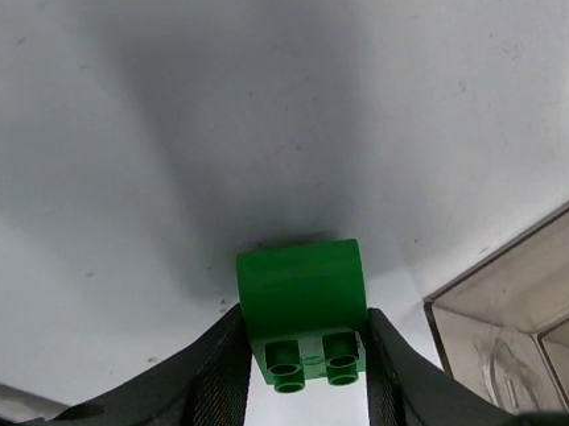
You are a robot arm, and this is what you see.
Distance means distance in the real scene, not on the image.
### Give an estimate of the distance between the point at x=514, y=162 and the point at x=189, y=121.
8.1 cm

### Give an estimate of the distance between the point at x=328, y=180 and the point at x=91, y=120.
5.2 cm

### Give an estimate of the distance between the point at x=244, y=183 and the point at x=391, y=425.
6.5 cm

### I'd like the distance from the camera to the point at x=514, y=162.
12.9 cm

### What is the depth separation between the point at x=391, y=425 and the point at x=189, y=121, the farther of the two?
3.1 cm

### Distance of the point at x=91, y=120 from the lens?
10.2 cm

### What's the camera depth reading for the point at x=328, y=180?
12.4 cm

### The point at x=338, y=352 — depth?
12.9 cm

